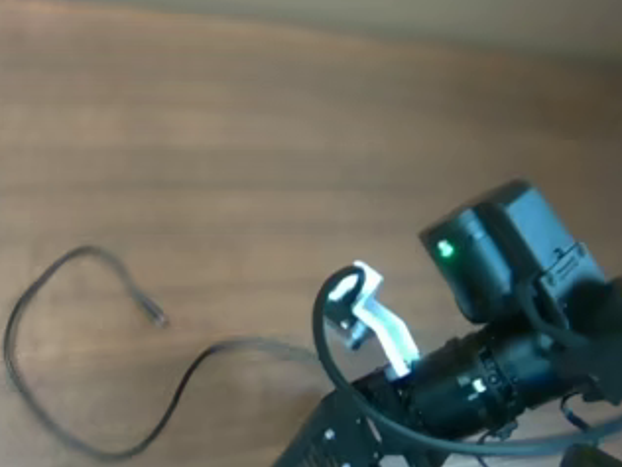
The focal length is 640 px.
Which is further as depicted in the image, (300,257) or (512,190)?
(300,257)

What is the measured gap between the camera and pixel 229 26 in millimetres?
699

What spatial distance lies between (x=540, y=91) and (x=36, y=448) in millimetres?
755

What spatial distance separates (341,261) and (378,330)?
186 mm

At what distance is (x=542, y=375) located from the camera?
35.1cm

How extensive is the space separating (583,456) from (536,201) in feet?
0.94

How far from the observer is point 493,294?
358 millimetres

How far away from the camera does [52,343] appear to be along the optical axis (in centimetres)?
44.5

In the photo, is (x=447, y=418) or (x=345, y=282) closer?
(x=447, y=418)

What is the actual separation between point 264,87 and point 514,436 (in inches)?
16.27

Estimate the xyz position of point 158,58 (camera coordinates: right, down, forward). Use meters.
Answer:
(-0.154, -0.176, 0.632)

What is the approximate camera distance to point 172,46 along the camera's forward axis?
648 mm

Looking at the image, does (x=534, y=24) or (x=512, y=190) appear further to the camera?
(x=534, y=24)

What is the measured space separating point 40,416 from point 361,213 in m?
0.35

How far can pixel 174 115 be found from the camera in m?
0.60

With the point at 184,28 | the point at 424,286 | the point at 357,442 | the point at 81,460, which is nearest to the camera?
the point at 357,442

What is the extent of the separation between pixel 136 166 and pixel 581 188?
541 millimetres

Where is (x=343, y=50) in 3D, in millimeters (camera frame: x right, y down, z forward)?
(36, -214, 756)

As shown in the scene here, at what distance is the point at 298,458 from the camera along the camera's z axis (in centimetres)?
38.5

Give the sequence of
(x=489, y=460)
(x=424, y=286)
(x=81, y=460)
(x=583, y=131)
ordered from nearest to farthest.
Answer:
(x=81, y=460) < (x=489, y=460) < (x=424, y=286) < (x=583, y=131)

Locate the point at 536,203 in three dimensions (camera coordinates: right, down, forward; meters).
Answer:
(0.123, -0.016, 0.361)

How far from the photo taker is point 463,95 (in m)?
0.81

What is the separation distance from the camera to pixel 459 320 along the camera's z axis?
0.61 metres
